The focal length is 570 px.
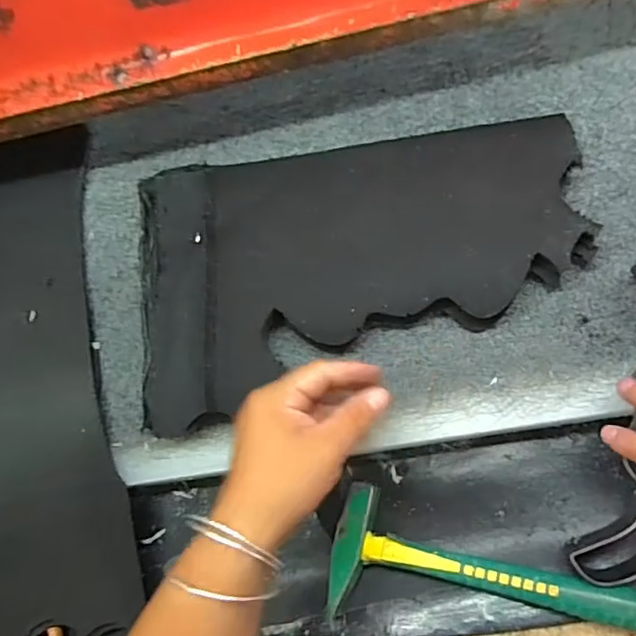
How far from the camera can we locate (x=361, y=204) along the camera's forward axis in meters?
0.474

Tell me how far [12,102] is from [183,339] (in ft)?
0.736

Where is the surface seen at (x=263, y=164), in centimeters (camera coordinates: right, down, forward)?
(-3.8, -12.3, 50.4)

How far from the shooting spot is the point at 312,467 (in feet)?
1.096

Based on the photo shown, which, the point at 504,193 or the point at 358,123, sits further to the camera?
the point at 358,123

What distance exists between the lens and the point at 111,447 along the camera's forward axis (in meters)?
0.498

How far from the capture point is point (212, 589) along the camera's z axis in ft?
1.018

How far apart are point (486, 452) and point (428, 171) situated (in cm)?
23.1

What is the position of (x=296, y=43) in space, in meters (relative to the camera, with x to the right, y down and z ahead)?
(-0.009, -0.195, 0.450)

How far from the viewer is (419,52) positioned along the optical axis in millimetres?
522

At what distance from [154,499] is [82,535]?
0.197 ft

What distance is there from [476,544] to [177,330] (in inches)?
11.53

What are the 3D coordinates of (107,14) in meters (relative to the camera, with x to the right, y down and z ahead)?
(-0.136, -0.204, 0.452)

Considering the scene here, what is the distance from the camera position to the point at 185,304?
0.484 metres

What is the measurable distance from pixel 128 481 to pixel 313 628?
0.192 metres

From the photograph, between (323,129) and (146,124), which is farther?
(146,124)

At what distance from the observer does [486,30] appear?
1.656 feet

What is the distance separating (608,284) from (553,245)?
0.193ft

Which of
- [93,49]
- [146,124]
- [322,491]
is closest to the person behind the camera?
[322,491]

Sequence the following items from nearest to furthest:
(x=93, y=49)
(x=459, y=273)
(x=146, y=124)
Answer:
(x=459, y=273) → (x=93, y=49) → (x=146, y=124)

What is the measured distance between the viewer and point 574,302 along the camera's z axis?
0.419m

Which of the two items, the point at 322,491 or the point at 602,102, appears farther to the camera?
the point at 602,102

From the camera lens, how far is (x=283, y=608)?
449 mm
